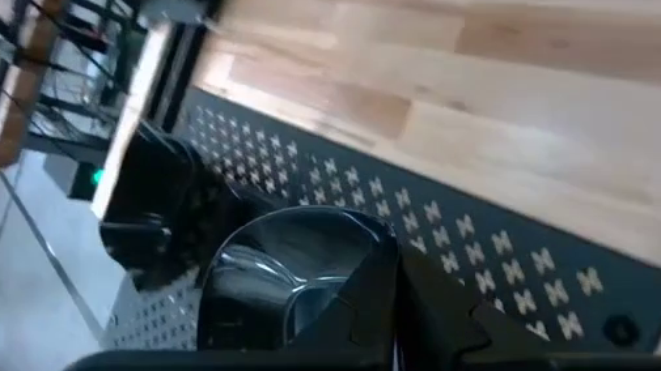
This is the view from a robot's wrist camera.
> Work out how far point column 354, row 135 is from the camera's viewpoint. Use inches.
15.6 in
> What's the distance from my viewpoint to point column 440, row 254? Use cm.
16.9 cm
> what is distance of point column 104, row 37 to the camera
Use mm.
2932 mm
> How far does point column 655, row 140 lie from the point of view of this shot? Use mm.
236 mm
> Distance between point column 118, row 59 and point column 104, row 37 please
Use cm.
29.5 cm
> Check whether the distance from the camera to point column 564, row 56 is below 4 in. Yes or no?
no
